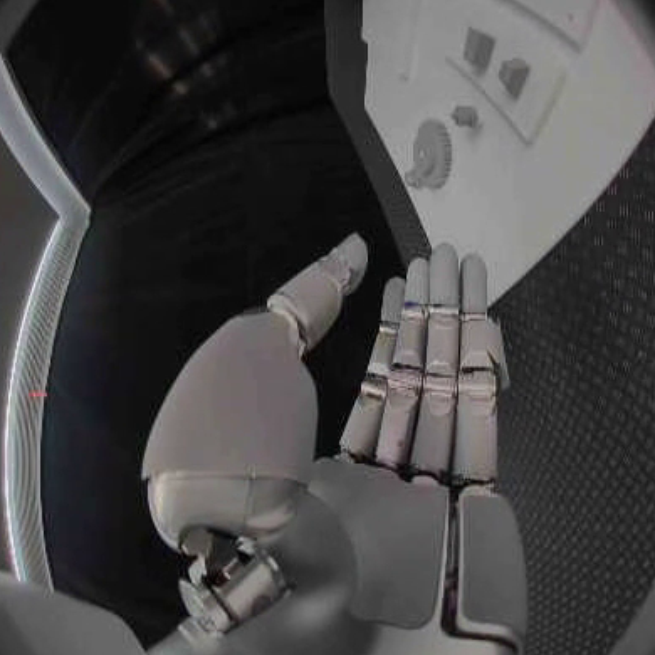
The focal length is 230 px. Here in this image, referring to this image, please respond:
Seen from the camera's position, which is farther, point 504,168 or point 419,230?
point 419,230

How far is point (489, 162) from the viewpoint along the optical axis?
5.59 inches

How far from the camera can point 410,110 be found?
23.4 centimetres

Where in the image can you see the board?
(593, 111)

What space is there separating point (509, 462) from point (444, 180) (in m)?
0.253

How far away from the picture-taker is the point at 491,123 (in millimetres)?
124

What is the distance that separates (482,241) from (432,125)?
0.370 ft

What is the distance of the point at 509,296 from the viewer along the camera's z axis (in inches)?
6.45

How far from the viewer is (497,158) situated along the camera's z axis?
13.1 cm

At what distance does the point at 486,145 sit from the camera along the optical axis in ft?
0.454

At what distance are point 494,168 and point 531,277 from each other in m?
0.076

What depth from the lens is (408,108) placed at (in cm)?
23.6

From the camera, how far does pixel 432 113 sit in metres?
0.194

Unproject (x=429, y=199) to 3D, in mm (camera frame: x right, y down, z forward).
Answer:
(131, -133, 262)

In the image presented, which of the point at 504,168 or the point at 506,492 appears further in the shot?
the point at 506,492

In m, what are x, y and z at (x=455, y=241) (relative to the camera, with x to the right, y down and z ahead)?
(0.142, -0.077, 0.223)

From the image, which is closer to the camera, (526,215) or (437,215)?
(526,215)

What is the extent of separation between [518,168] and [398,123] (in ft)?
0.730
